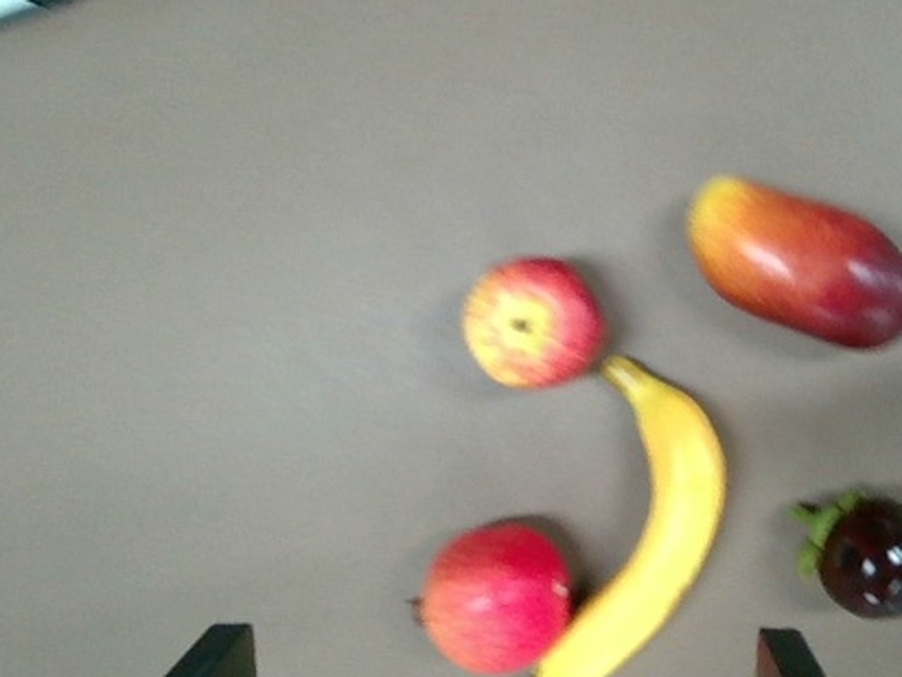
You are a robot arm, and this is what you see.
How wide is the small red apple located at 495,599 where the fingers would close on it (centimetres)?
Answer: Best guess: 8.0 centimetres.
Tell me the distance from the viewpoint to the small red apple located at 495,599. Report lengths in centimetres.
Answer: Maybe 42.9 centimetres.
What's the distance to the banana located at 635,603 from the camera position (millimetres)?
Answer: The camera is 449 millimetres from the banana located at 635,603.
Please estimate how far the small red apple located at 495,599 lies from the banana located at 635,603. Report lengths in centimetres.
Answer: Roughly 7.6 centimetres.
